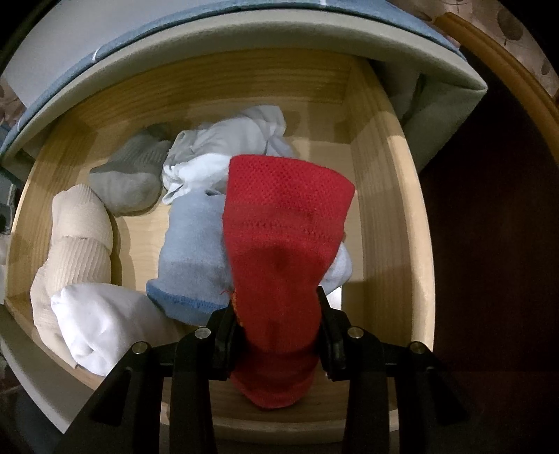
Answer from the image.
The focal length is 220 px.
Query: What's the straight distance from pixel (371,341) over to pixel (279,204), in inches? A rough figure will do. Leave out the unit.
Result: 2
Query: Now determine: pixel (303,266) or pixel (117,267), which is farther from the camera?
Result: pixel (117,267)
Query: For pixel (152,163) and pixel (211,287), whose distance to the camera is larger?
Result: pixel (152,163)
